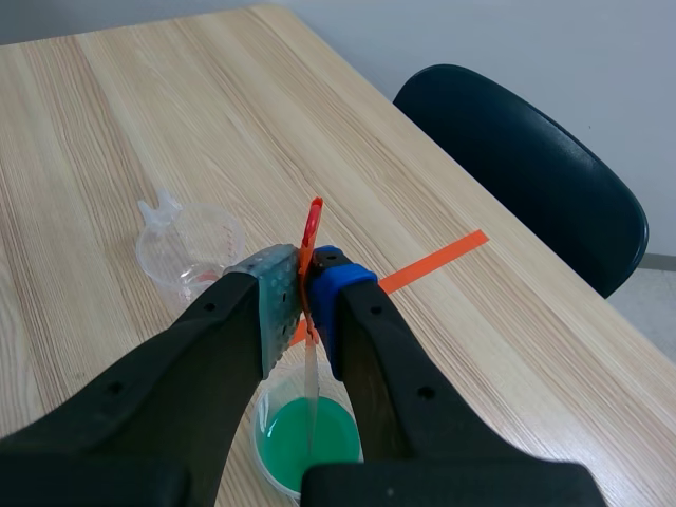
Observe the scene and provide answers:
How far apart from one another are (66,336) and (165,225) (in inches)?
5.71

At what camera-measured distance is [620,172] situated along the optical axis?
3.661 feet

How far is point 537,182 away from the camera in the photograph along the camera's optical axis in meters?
0.566

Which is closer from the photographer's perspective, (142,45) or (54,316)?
(54,316)

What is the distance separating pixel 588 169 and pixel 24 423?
2.204 feet

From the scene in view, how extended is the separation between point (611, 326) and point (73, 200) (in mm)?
654

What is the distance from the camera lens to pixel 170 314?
1.382 ft

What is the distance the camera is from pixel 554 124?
577 millimetres

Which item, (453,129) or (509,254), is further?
(453,129)

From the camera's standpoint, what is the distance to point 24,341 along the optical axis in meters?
0.387

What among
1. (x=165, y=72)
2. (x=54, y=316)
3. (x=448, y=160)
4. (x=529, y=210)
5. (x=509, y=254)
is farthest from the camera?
(x=165, y=72)

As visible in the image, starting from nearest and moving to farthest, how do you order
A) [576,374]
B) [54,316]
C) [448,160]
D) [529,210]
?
[54,316] → [576,374] → [529,210] → [448,160]

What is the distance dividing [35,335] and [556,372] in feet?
1.724

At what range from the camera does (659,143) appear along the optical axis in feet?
3.395

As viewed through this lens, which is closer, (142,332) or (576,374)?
(142,332)

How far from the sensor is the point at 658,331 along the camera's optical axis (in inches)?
53.26

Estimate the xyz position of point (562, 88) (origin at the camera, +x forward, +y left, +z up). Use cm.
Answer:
(93.6, -49.9, 37.4)

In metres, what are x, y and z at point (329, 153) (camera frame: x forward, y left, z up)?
(0.592, 0.022, 0.140)

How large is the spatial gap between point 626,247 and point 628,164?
770mm

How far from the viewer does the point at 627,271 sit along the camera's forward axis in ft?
1.601

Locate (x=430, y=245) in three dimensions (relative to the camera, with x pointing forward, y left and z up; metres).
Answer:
(0.514, -0.106, 0.007)

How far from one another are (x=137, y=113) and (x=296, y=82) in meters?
0.251

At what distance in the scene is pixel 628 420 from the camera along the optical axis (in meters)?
0.413
